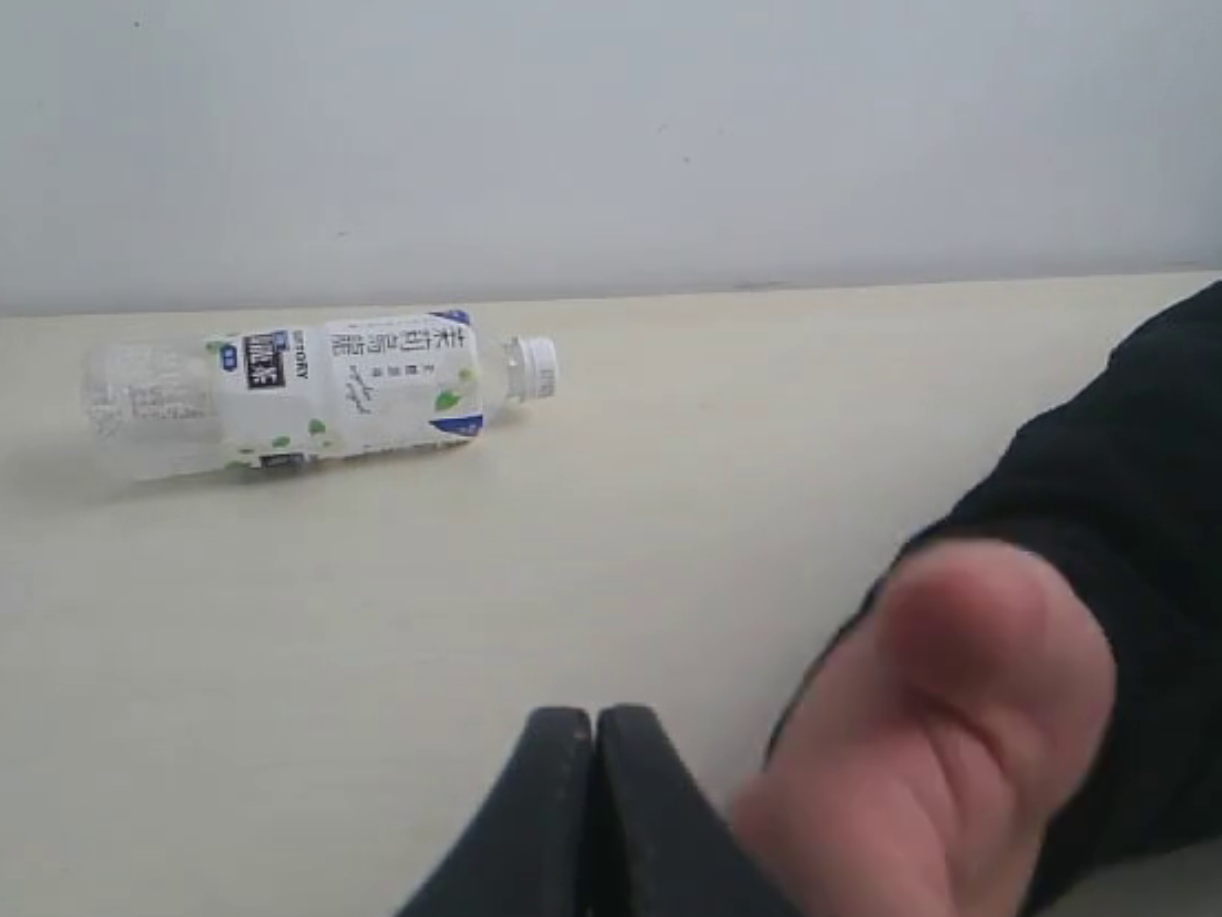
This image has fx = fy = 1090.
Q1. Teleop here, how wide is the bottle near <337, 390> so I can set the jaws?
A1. about 0.061 meters

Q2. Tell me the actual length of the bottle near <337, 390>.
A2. about 0.214 meters

